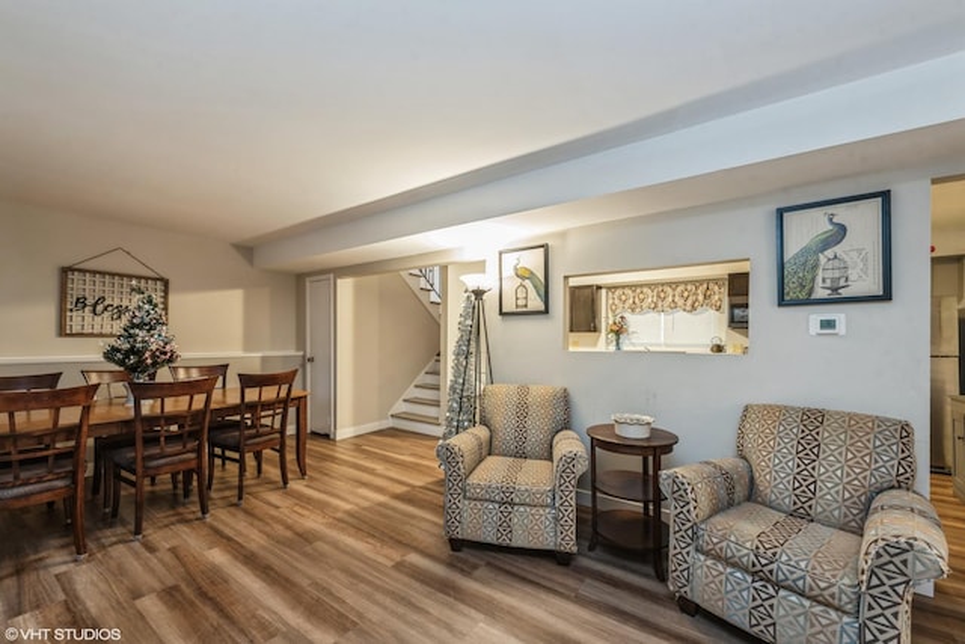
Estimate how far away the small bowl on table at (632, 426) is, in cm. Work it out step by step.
Opposite edges: (612, 423), (652, 427)
Real span ≈ 22.8 cm
Apparent span = √((652 − 612)² + (427 − 423)²) = 40 px
Focal length ≈ 420 px
Distance = focal length × real span ÷ apparent span = 420 × 22.8 ÷ 40 = 239.4 cm
